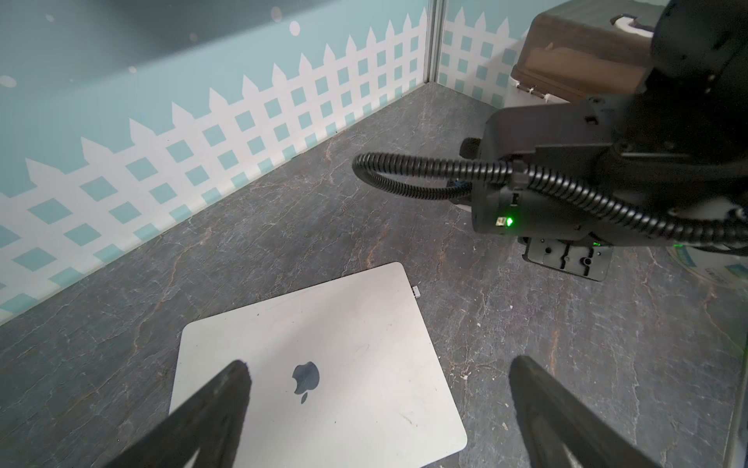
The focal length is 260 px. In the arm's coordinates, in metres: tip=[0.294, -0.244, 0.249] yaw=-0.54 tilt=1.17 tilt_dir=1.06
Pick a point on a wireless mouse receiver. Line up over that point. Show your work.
Wireless mouse receiver: pixel (415, 290)
Going straight down, the gripper lands at: (391, 433)
Gap right in the picture ≈ 0.040 m
Gap up in the picture ≈ 0.151 m
Picture right, in the arm's axes = (cos(yaw), sin(yaw)) = (cos(-0.54), sin(-0.54)) = (0.858, -0.514)
Picture up, in the arm's axes = (-sin(yaw), cos(yaw)) = (0.514, 0.858)
Move = gap right · picture right + gap up · picture up = 0.040 · (0.858, -0.514) + 0.151 · (0.514, 0.858) = (0.112, 0.109) m
Goal = tip + move = (0.294, -0.244) + (0.112, 0.109) = (0.406, -0.135) m
Length of the move = √(0.112² + 0.109²) = 0.156 m
Already lined up (within 0.02 m)? 0.156 ≥ 0.02, so no
